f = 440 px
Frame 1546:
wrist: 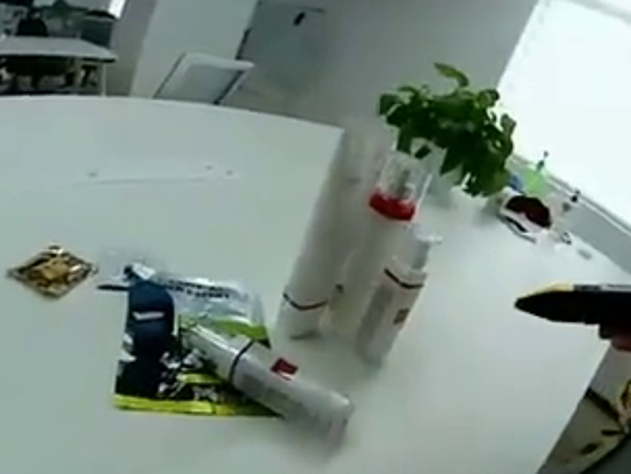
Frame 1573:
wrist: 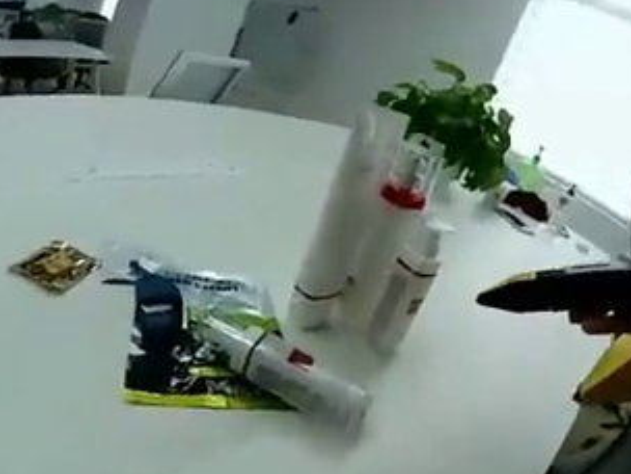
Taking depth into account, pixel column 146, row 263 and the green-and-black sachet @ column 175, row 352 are 12.3 cm apart.
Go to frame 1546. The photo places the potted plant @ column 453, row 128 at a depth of 100.5 cm.
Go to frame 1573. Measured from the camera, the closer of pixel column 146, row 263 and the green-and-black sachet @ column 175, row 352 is the green-and-black sachet @ column 175, row 352.
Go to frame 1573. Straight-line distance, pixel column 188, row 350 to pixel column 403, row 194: 20.5 cm.
